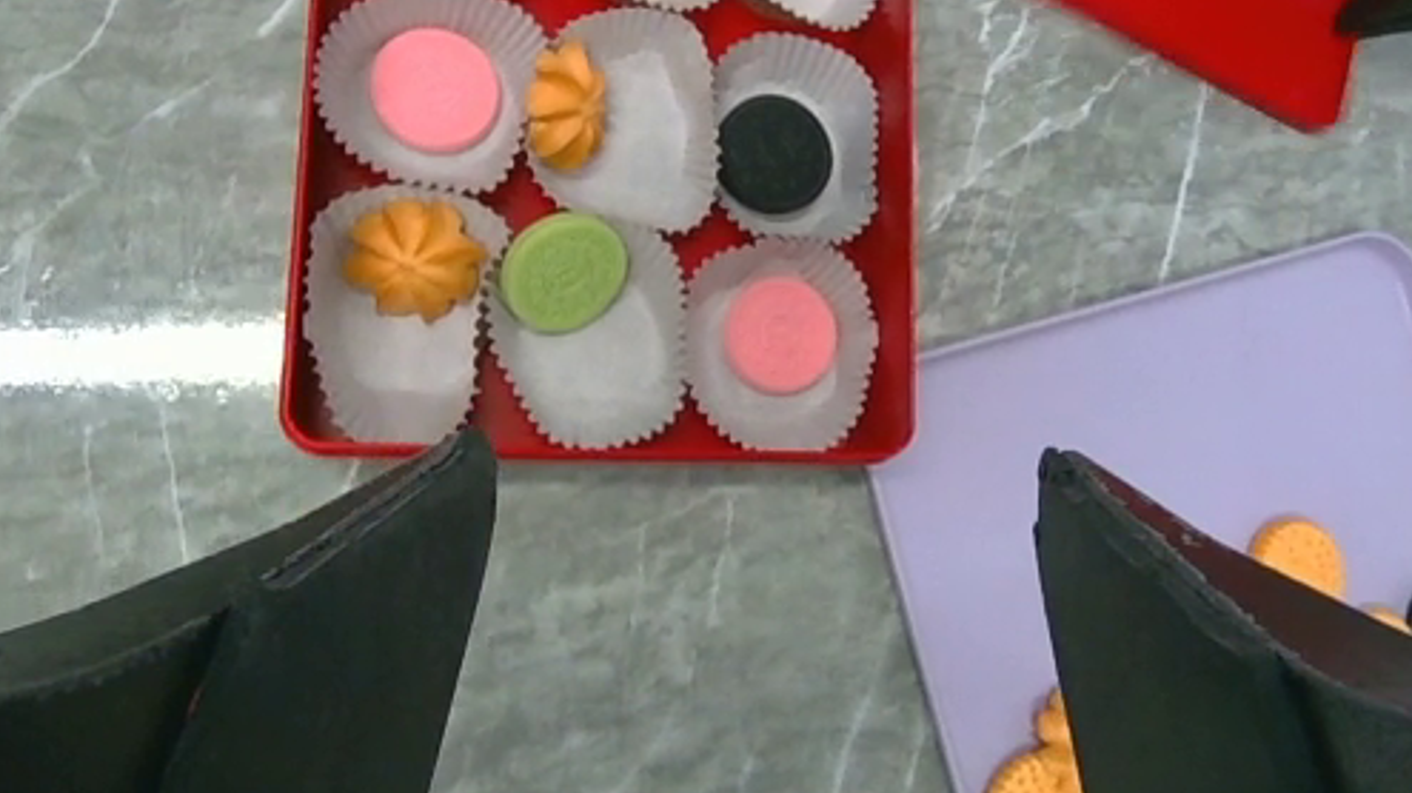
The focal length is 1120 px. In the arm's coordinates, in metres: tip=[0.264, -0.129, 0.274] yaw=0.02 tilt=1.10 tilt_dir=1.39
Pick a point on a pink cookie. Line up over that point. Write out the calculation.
Pink cookie: at (432, 84)
Where the gripper would land: (519, 512)
Offset right in the image ≈ -0.041 m
Offset up in the image ≈ 0.148 m
Image right, in the arm's axes = (cos(yaw), sin(yaw)) = (cos(0.02), sin(0.02)) = (1.000, 0.020)
Image up, in the arm's axes = (-sin(yaw), cos(yaw)) = (-0.020, 1.000)
Move = offset right × image right + offset up × image up = -0.041 × (1.000, 0.020) + 0.148 × (-0.020, 1.000) = (-0.044, 0.147) m
Goal = tip + move = (0.264, -0.129) + (-0.044, 0.147) = (0.220, 0.018) m
Distance to move = √((-0.044)² + 0.147²) = 0.153 m
Lined up to begin with (within 0.02 m)? 0.153 ≥ 0.02, so no
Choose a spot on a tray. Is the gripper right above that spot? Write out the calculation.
Tray: at (1276, 386)
Where the gripper would land: (519, 512)
Offset right in the image ≈ 0.331 m
Offset up in the image ≈ 0.063 m
Image right, in the arm's axes = (cos(yaw), sin(yaw)) = (cos(0.02), sin(0.02)) = (1.000, 0.020)
Image up, in the arm's axes = (-sin(yaw), cos(yaw)) = (-0.020, 1.000)
Move = offset right × image right + offset up × image up = 0.331 × (1.000, 0.020) + 0.063 × (-0.020, 1.000) = (0.330, 0.070) m
Goal = tip + move = (0.264, -0.129) + (0.330, 0.070) = (0.594, -0.059) m
Distance to move = √(0.330² + 0.070²) = 0.337 m
Lined up (within 0.02 m)? 0.337 ≥ 0.02, so no
